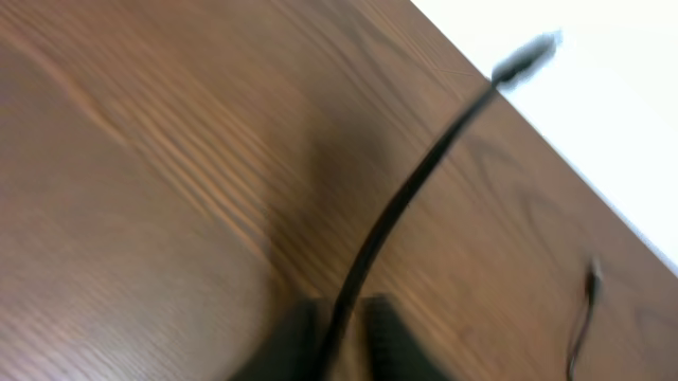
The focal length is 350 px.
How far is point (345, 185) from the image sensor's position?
0.317m

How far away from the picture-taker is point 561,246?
0.400 metres

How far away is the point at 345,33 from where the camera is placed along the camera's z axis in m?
0.367

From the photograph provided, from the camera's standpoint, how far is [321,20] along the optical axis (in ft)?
1.179

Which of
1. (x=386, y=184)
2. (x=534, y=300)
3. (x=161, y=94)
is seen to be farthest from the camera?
(x=534, y=300)

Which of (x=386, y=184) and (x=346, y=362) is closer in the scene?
(x=346, y=362)

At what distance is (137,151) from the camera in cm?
25.9

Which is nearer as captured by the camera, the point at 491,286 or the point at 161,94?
the point at 161,94

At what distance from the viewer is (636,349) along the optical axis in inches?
15.73

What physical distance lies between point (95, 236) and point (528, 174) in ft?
1.425

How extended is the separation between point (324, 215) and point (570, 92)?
31.3 cm

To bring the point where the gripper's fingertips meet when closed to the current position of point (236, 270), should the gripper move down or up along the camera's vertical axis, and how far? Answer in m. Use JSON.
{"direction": "down", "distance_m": 0.027}

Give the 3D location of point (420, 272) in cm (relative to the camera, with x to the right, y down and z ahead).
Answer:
(7.3, 7.6, 32.0)

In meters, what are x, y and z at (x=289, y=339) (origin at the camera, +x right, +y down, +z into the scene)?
(-0.010, 0.029, 0.067)

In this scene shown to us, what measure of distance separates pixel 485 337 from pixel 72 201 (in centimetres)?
36.2

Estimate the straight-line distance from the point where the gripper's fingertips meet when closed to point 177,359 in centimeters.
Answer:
19.5

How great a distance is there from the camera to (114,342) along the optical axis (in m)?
0.223

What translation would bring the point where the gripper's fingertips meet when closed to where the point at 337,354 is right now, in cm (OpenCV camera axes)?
(-0.2, 9.6, 17.8)

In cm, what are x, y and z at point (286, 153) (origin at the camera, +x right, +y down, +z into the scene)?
(-4.8, -3.3, 30.4)

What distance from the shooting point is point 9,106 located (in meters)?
0.236

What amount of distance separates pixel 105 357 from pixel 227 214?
120 mm

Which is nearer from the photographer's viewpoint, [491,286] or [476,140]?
[491,286]

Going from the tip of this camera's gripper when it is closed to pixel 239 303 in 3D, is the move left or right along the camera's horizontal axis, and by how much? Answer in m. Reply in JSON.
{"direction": "left", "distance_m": 0.075}

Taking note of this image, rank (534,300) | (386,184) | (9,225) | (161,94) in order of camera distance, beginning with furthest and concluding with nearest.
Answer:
(534,300) > (386,184) > (161,94) > (9,225)

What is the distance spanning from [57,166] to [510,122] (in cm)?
45.4

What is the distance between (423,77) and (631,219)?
33.7 centimetres

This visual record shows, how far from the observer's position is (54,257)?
0.731 ft
